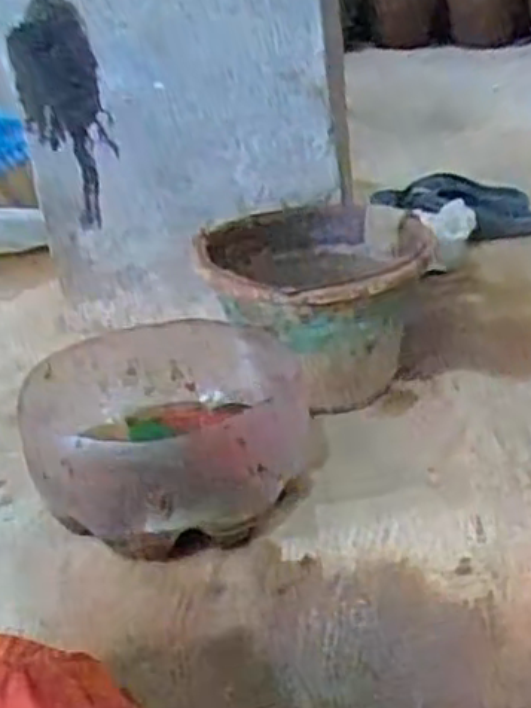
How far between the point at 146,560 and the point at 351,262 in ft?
1.61

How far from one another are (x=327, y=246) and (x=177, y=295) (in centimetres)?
21.6

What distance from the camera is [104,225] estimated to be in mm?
1192

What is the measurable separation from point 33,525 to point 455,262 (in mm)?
691

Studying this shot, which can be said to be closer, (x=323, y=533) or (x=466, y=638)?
(x=466, y=638)

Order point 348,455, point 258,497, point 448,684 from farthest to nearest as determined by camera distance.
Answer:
1. point 348,455
2. point 258,497
3. point 448,684

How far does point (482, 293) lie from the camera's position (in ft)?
4.08

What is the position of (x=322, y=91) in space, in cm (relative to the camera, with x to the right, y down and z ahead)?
(6.5, -28.7, 107.7)

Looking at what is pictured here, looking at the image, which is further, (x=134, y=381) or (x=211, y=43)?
(x=211, y=43)

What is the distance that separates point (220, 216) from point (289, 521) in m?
0.48

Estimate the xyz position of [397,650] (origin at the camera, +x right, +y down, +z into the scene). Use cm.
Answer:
(9.9, 22.3, 68.3)

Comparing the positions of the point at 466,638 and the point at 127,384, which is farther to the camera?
the point at 127,384

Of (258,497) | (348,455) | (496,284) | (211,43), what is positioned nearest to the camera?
(258,497)

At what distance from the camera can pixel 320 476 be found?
34.94 inches

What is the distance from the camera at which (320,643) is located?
70.1cm

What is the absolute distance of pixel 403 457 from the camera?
92.3 centimetres

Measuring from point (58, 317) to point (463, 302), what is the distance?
0.52 m

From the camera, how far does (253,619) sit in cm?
72.8

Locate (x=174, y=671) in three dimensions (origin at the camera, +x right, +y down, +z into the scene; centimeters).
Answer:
(-6.7, 23.3, 68.1)

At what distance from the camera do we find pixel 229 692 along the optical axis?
2.151 feet

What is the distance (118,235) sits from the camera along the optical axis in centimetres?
119.7

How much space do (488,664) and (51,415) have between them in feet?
1.61

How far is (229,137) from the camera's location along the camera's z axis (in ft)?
3.73
